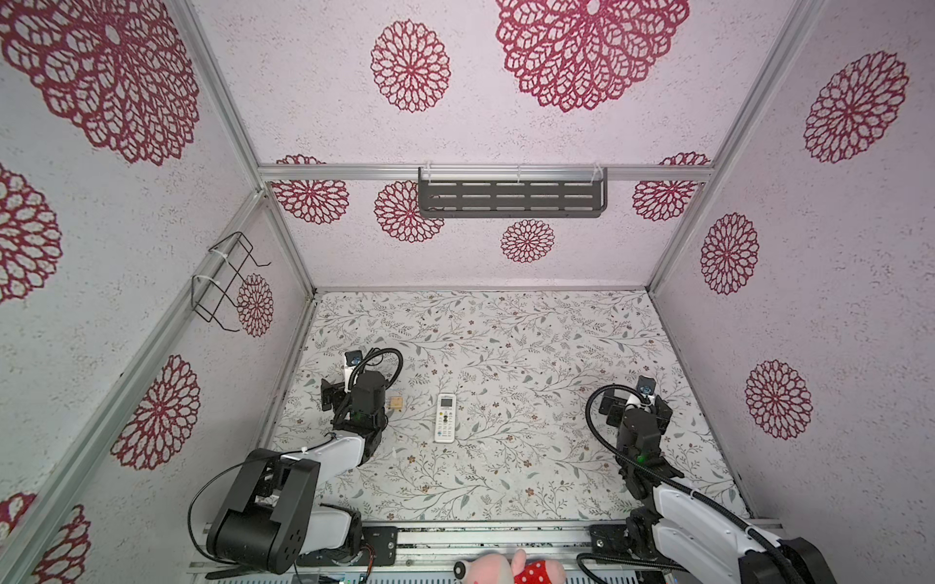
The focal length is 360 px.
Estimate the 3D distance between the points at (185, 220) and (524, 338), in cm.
86.9
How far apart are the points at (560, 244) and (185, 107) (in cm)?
98.3
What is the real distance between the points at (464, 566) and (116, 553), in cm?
57.8
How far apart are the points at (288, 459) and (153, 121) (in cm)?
65.3
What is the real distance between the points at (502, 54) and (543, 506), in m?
0.981
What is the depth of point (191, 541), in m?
0.400
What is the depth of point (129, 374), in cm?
59.1
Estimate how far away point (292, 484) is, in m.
0.447
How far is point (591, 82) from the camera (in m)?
0.808
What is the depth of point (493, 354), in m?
1.073
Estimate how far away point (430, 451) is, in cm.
88.5
